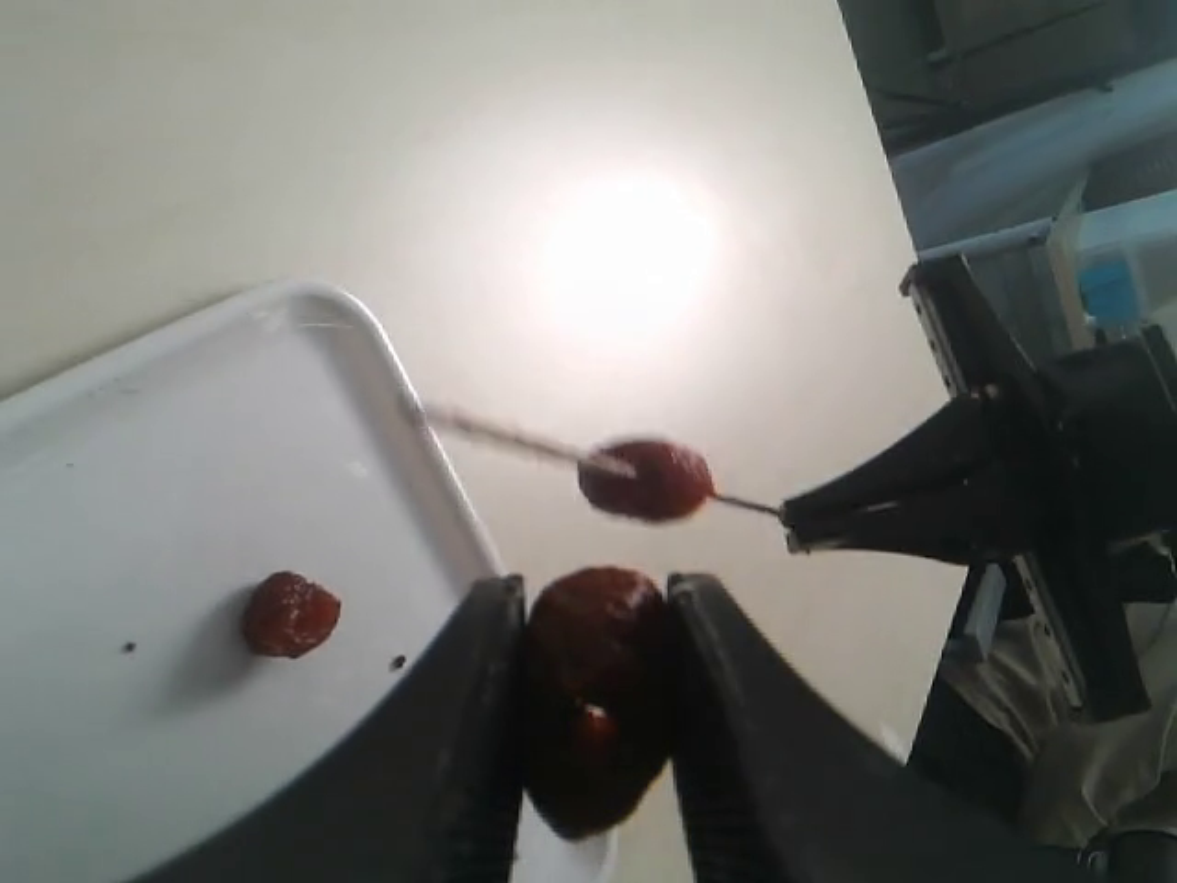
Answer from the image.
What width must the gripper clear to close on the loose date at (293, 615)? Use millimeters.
24

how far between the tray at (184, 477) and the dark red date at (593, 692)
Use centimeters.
19.3

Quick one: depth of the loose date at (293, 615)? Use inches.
10.0

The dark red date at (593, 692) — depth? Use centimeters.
9.9

